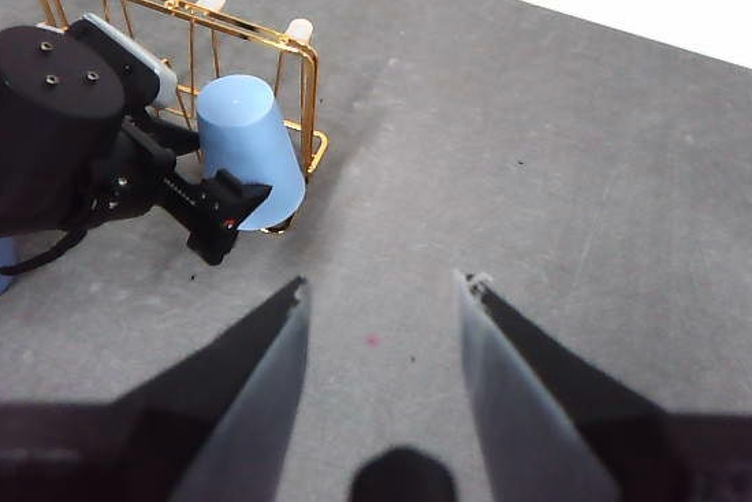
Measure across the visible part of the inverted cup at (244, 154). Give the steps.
True span ≈ 6.9 cm
Edges: (203, 170), (290, 137)
Span in the image = √((290 - 203)² + (170 - 137)²) = 93 px
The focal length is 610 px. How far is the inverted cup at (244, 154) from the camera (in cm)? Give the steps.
Depth = focal length × true span / span in the image = 610 × 6.9 / 93 = 45.3 cm
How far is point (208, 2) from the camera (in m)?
0.49
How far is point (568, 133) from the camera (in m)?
0.69
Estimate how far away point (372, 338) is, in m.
0.51
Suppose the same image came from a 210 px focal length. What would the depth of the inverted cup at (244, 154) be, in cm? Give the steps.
Depth = focal length × true span / span in the image = 210 × 6.9 / 93 = 15.6 cm
